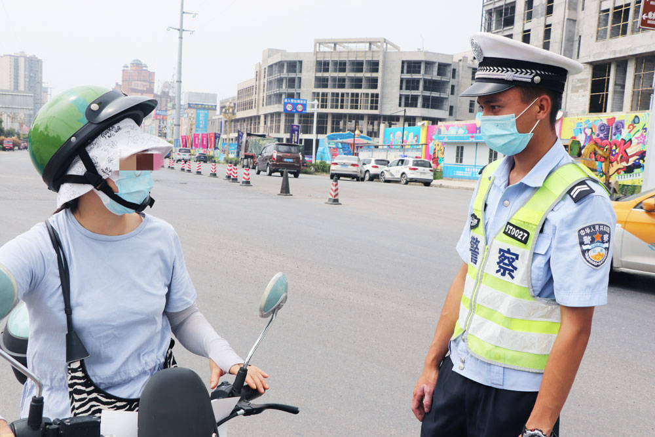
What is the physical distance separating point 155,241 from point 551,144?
1340 mm

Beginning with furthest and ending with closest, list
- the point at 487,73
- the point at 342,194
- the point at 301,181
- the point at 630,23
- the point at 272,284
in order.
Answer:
the point at 630,23 → the point at 301,181 → the point at 342,194 → the point at 487,73 → the point at 272,284

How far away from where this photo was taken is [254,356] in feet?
14.2

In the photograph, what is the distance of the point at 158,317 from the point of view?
184cm

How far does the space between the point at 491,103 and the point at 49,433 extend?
159cm

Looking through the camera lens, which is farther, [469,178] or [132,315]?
[469,178]

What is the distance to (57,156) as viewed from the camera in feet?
5.38

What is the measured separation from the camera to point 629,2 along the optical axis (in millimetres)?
34250

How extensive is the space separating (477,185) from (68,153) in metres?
1.39

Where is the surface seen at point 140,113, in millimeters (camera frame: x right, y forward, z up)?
(-588, 1774, 330)

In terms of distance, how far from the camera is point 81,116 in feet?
5.41

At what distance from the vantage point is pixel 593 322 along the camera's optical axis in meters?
5.46

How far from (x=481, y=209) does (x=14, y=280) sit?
1.44 meters

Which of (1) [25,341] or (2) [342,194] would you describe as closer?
(1) [25,341]

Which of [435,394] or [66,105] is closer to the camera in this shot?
[66,105]

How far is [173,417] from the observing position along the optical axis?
4.08 ft

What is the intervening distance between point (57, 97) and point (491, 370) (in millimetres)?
1572

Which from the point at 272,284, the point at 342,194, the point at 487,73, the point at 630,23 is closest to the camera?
the point at 272,284

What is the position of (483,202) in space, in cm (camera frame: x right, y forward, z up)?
(54, 196, 5)

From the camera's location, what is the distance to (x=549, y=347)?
5.55 feet

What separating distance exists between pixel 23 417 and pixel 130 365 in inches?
12.8

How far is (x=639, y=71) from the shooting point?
113ft

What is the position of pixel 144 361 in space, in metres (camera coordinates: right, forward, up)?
(-0.58, 1.78, -0.45)
